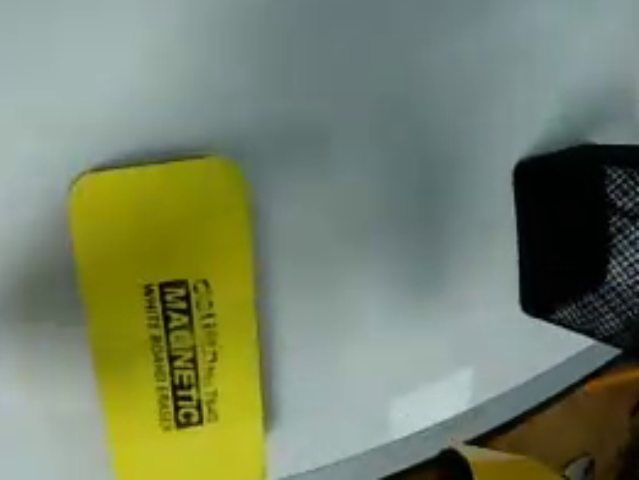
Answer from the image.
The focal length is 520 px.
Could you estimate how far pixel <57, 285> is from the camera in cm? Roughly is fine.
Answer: approx. 15 cm
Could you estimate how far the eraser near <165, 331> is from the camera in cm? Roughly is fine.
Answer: approx. 14 cm
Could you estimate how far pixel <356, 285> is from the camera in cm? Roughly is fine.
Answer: approx. 19 cm
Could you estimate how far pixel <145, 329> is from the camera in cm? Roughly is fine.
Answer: approx. 13 cm
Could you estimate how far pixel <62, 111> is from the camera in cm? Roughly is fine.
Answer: approx. 14 cm
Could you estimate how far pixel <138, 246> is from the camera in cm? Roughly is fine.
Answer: approx. 13 cm
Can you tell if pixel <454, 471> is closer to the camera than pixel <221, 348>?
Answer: yes
